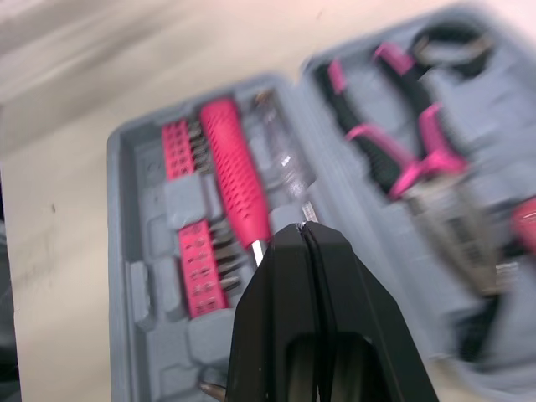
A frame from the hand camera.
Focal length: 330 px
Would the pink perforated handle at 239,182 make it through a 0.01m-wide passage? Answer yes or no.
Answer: No
